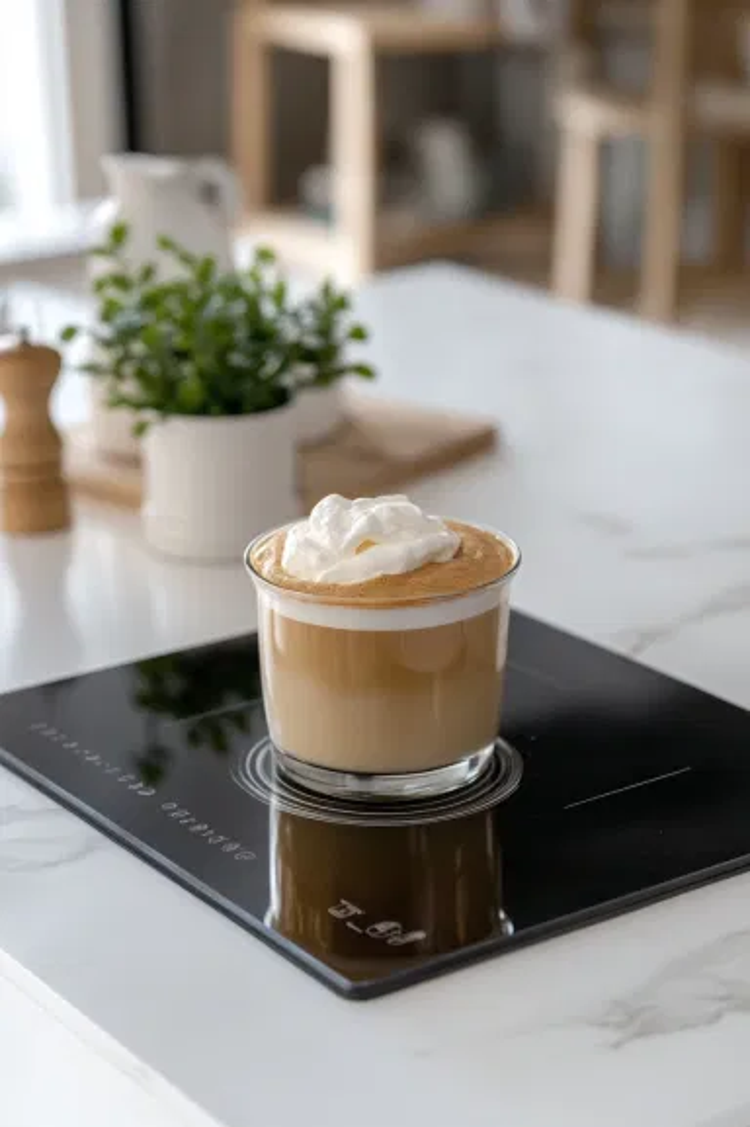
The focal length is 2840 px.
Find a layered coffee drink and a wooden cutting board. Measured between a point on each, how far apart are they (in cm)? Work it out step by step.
Layered coffee drink: pixel (381, 645), depth ≈ 108.6 cm
Wooden cutting board: pixel (331, 461), depth ≈ 148.7 cm
Offset in the image plane ≈ 8.8 cm
Depth offset = 148.7 - 108.6 = 40.1 cm
Straight-line distance = √(offset in the image plane² + depth offset²) = √(8.8² + 40.1²) = 41.1 cm
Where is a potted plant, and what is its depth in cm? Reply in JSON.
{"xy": [200, 391], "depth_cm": 134.2}
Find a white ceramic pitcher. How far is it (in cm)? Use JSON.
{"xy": [153, 215], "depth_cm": 148.6}
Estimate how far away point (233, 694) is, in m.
1.21
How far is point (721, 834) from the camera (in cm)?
108.8
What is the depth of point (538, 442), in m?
1.57
